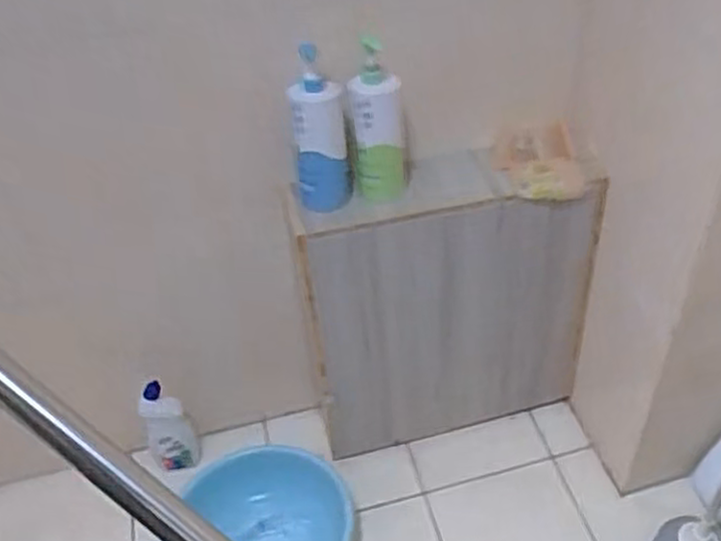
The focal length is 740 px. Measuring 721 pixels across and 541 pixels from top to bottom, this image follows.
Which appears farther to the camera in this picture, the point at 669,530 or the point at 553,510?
the point at 553,510

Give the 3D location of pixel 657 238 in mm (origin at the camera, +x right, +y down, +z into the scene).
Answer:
(551, -61, 1332)

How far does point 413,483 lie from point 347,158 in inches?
29.99

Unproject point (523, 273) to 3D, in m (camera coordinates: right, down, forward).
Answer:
(0.311, 0.006, 1.388)

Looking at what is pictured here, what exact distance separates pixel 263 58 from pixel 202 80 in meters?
0.114

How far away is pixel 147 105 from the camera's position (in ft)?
4.063

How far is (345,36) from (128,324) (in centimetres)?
71.4

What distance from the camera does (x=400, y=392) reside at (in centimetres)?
159.6

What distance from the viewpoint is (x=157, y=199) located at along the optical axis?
4.428 feet

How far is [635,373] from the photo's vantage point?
1.464 metres

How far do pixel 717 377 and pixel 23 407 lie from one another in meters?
1.324

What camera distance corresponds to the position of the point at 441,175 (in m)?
1.307

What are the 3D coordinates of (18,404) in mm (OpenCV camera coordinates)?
(-171, 68, 386)

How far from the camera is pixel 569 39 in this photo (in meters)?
1.098

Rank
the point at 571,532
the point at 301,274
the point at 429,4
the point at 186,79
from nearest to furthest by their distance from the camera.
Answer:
the point at 429,4 < the point at 186,79 < the point at 301,274 < the point at 571,532

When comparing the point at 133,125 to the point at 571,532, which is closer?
the point at 133,125

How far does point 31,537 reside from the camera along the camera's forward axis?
4.949 feet

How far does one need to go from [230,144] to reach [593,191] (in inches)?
24.43

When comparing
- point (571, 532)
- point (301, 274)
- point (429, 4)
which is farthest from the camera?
point (571, 532)

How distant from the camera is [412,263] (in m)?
1.392

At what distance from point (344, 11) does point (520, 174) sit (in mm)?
396

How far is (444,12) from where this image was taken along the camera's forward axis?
1029 mm

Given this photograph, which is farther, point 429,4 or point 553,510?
point 553,510
